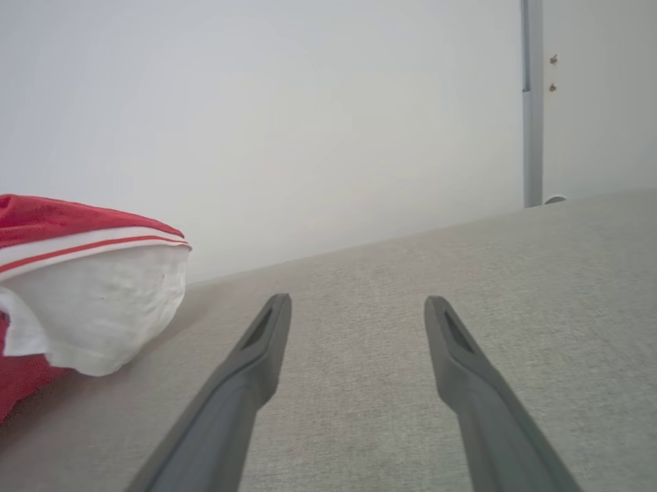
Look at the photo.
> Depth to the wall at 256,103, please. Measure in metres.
0.471
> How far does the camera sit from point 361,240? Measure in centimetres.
55.1
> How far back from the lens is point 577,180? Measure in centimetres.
51.6
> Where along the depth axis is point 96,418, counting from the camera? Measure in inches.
10.7
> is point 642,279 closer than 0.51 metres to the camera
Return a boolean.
true
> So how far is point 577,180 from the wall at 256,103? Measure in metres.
0.513
